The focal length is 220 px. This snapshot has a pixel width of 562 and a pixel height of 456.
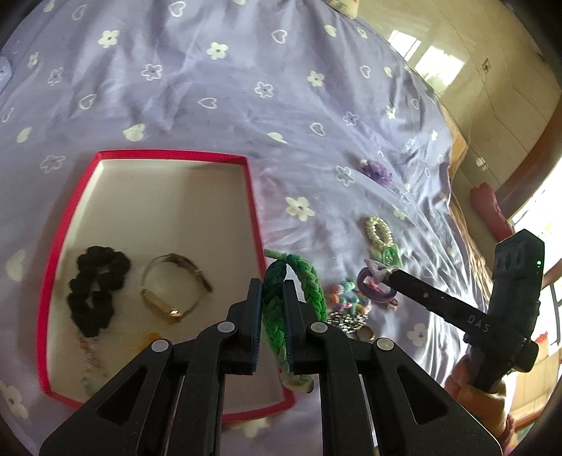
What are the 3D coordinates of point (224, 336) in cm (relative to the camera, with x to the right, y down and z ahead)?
(-1.7, 3.9, 7.3)

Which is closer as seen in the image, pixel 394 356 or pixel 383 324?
pixel 394 356

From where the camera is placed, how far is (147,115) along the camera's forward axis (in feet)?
0.928

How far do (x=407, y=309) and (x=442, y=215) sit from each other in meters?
0.607

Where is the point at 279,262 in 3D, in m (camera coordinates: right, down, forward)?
(0.005, 0.018, 0.127)

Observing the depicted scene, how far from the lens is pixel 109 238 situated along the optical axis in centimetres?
17.9

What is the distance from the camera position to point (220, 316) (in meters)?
0.178

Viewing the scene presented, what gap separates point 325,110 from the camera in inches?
18.63

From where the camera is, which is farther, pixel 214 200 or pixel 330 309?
pixel 214 200

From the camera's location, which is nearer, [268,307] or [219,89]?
[268,307]

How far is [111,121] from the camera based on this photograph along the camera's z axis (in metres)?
0.250

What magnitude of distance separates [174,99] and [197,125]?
0.086m

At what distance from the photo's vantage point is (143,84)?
28.5 centimetres

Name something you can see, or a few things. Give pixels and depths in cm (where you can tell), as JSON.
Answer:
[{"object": "green braided bracelet", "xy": [301, 280]}, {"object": "red-edged tray", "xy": [251, 196], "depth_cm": 23.9}, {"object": "wooden floor", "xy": [492, 105]}, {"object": "black scrunchie", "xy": [93, 287], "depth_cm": 13.9}, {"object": "gold watch", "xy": [168, 291], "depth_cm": 17.4}, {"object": "pale bead chain", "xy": [91, 361]}]

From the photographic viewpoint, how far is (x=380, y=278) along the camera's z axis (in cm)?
16.9

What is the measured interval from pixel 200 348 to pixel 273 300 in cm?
5.6

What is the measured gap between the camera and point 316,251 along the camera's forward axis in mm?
264

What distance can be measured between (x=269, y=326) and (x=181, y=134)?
12.06 inches
